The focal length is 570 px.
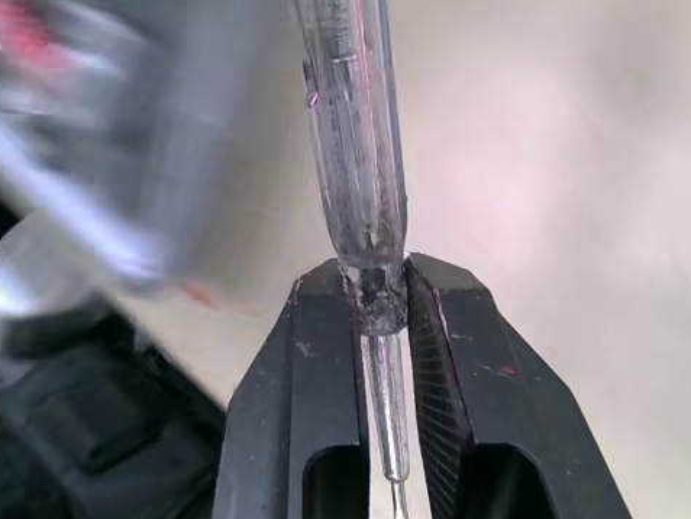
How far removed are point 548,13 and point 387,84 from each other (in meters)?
0.06

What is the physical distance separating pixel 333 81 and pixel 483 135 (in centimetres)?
6.6

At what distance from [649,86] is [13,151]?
18.4cm

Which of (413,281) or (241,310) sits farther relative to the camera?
(241,310)

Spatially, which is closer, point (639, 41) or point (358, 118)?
point (358, 118)

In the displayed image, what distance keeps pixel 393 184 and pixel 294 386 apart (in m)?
0.04

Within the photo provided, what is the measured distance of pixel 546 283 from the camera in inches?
5.27

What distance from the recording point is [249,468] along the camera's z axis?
0.06m

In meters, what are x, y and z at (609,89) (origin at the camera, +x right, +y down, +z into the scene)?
(0.055, -0.035, 0.117)

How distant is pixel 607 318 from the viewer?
0.13 meters

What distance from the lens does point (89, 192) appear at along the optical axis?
6.56 inches

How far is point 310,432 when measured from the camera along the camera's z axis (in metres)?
0.06

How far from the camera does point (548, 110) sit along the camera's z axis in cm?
12.5

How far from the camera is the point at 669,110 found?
0.368ft

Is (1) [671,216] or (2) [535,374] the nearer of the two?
(2) [535,374]

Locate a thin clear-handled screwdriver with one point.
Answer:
(342, 71)

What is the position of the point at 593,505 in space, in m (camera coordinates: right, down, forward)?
(0.024, 0.024, 0.057)

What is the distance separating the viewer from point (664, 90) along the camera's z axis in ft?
0.37
